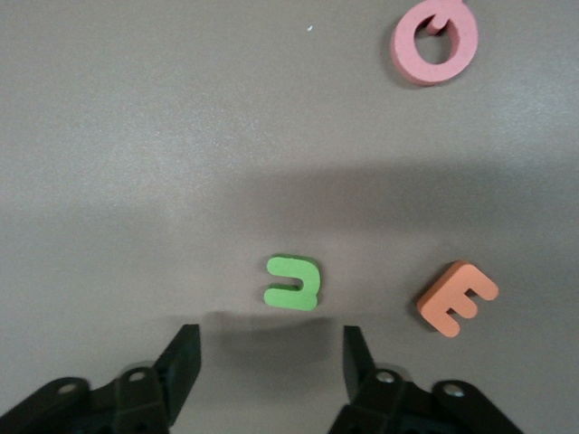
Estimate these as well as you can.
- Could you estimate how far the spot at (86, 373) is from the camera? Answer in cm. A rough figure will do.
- approximately 18 centimetres
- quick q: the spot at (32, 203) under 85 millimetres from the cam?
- nope
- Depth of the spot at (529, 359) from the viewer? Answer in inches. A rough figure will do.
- approximately 6 inches
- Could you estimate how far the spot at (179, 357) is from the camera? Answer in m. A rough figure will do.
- approximately 0.13 metres
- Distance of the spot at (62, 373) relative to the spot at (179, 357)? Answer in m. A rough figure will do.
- approximately 0.09 metres
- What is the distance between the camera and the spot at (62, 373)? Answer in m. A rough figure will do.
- approximately 0.18 metres
